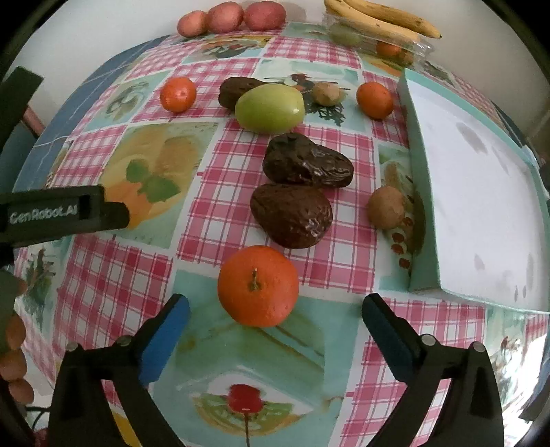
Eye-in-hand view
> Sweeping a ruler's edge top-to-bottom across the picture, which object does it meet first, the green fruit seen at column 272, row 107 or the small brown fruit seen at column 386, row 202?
the green fruit
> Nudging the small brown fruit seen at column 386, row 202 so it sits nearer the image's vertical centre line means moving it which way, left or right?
left
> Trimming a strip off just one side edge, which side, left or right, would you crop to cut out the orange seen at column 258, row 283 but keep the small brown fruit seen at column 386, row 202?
left
